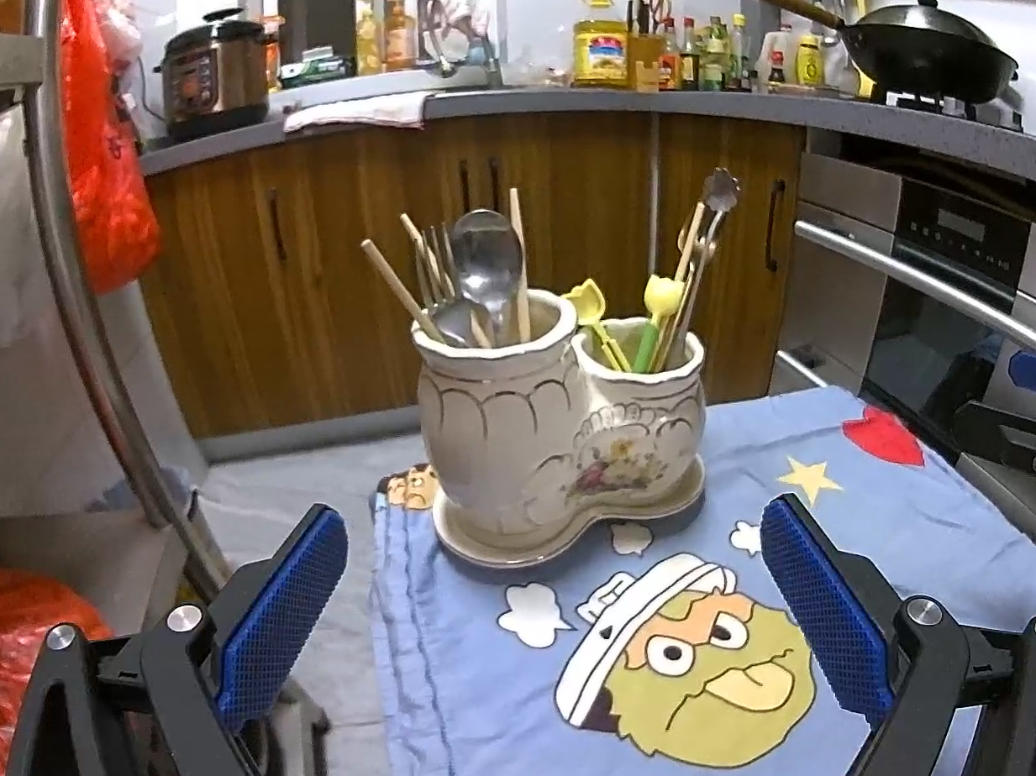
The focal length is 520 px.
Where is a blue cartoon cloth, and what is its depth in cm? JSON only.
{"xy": [623, 718], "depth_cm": 21.1}
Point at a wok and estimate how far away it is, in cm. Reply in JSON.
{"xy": [922, 47], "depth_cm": 55.4}
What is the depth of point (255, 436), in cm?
113.1
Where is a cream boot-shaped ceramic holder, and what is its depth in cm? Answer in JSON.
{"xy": [544, 442], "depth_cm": 25.3}
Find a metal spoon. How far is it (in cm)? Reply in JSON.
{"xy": [487, 252], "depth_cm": 26.8}
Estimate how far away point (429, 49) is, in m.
1.249
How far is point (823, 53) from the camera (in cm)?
109.5
